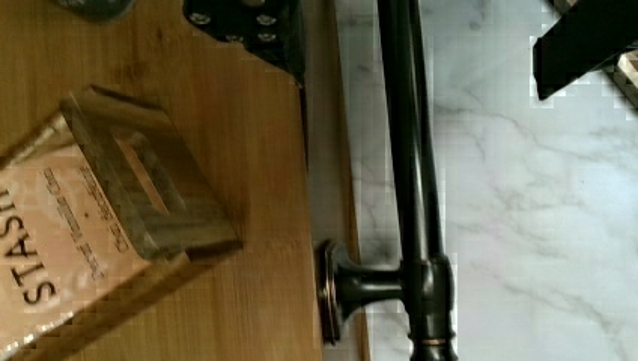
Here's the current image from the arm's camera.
Of point (414, 236) and point (101, 178), the camera is farther from point (414, 236).
Point (416, 282) is at a depth of 23 centimeters.
The camera is separated from point (164, 209) by 17 centimeters.
The range from the camera to point (379, 229) is 33 centimeters.
Straight-line distance, point (379, 229) to point (101, 178): 21 centimeters.
The range from the camera to point (477, 190) is 31 centimeters.
The Euclidean distance from point (416, 282) to point (164, 209) measures 13 centimeters.
